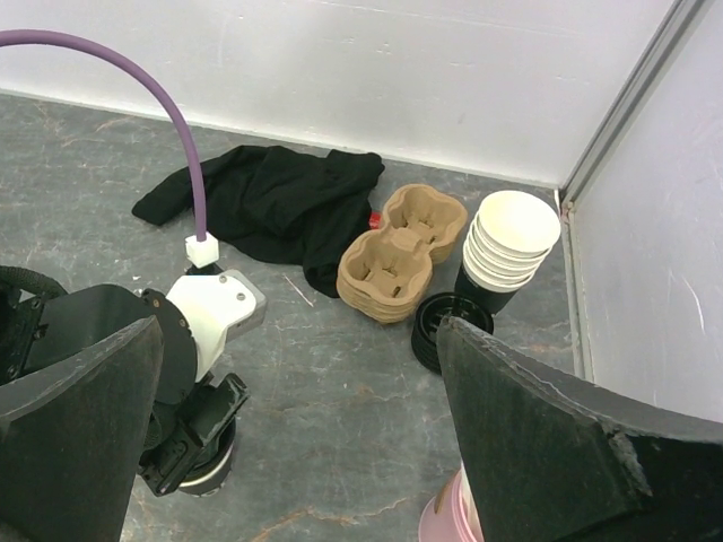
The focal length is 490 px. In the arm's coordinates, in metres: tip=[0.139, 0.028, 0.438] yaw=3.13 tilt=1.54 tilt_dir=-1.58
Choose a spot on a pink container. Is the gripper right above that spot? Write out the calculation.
Pink container: at (451, 518)
Where the gripper would land: below the picture
Gap right in the picture ≈ 0.124 m
Gap up in the picture ≈ 0.005 m
Picture right, in the arm's axes = (cos(yaw), sin(yaw)) = (cos(3.13), sin(3.13)) = (-1.000, 0.012)
Picture up, in the arm's axes = (-sin(yaw), cos(yaw)) = (-0.012, -1.000)
Move = gap right · picture right + gap up · picture up = 0.124 · (-1.000, 0.012) + 0.005 · (-0.012, -1.000) = (-0.124, -0.004) m
New position = tip + move = (0.139, 0.028) + (-0.124, -0.004) = (0.015, 0.024) m
Length of the move = √((-0.124)² + (-0.004)²) = 0.124 m
Lined up (within 0.02 m)? 0.124 ≥ 0.02, so no
